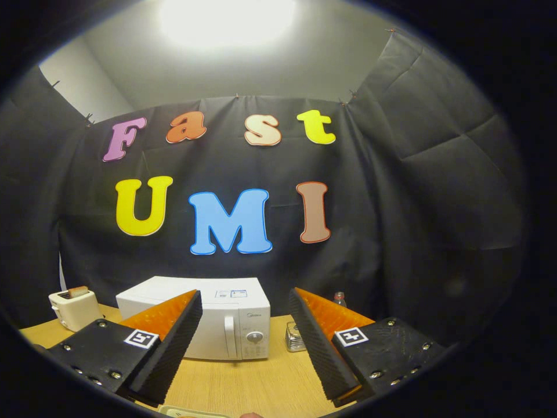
what depth is the white microwave at (225,316) at
Roughly is fine.
Answer:
34 cm
The point at (154,96) vs the point at (286,232): how much deeper into the scene is the first? Roughly is fine.
Answer:
72 cm
The point at (194,130) and the white microwave at (225,316): distance? Roughly is fine.
Answer:
93 cm
What is the distance between the point at (286,232) and the point at (260,267), measured point to point? Roughly is fine.
Answer:
20 cm
